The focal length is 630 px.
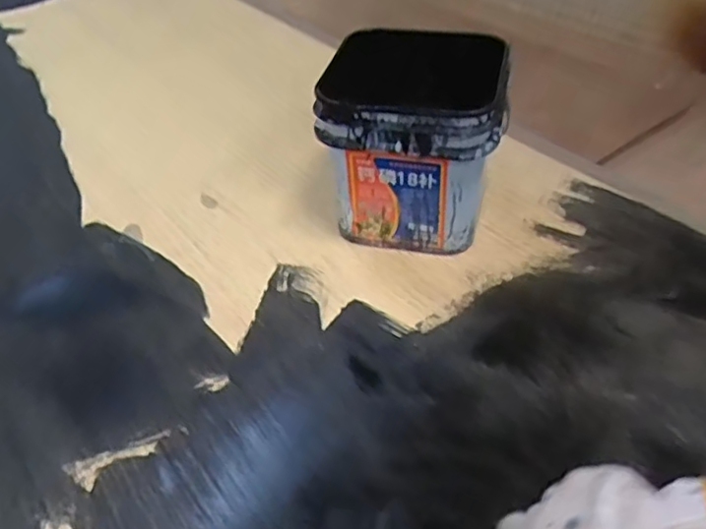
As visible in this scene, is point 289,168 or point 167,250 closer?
point 167,250

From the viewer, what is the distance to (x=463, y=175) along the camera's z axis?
0.673 m

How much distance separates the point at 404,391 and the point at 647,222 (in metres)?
0.405

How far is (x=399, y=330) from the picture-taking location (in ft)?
2.247

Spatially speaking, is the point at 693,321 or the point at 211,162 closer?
the point at 693,321

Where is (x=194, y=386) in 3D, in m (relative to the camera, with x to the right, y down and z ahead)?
(-0.162, 0.125, 0.641)

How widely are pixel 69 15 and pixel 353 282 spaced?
100.1 centimetres

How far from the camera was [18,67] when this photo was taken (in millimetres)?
1196

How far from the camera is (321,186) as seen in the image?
2.850ft

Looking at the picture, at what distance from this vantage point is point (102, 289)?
73.5 centimetres

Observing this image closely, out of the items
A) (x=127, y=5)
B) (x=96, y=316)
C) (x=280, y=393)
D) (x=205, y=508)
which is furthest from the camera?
(x=127, y=5)

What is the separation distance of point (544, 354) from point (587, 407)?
72 mm

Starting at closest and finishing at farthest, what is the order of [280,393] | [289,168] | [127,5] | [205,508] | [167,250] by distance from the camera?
[205,508] → [280,393] → [167,250] → [289,168] → [127,5]

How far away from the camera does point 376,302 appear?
0.715m

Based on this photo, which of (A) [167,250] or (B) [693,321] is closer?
(B) [693,321]

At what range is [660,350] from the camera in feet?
2.106

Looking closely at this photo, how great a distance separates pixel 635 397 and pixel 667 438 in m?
0.046

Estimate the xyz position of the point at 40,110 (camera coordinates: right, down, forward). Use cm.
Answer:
(-53.0, -26.1, 106.3)

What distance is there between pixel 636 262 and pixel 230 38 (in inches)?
34.24

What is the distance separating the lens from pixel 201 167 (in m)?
0.916

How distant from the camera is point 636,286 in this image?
0.704 meters

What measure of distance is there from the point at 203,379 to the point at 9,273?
31.1 cm

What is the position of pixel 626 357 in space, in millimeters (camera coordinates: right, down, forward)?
(278, 95, 636)
